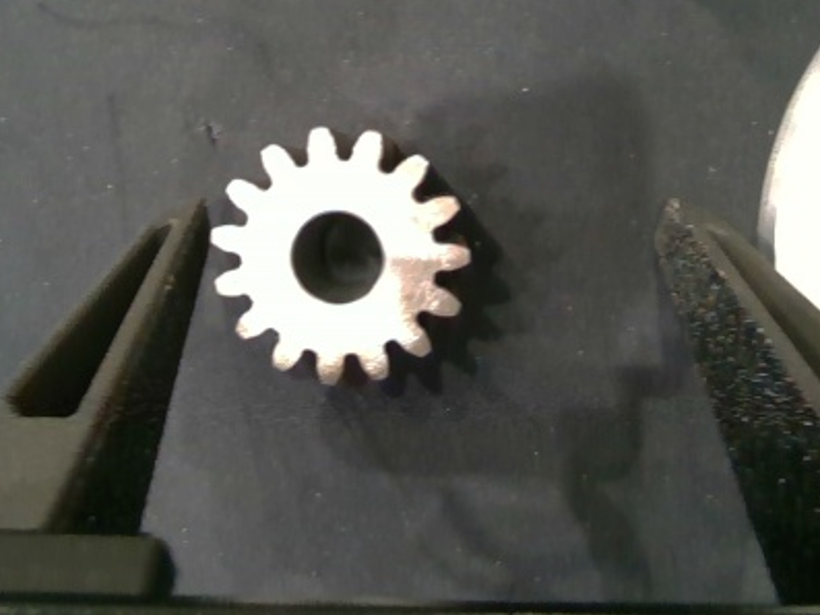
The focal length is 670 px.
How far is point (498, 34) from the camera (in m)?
0.125
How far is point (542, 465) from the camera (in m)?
0.134
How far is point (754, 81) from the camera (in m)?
0.122
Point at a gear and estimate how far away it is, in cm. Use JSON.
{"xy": [341, 254], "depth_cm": 13.1}
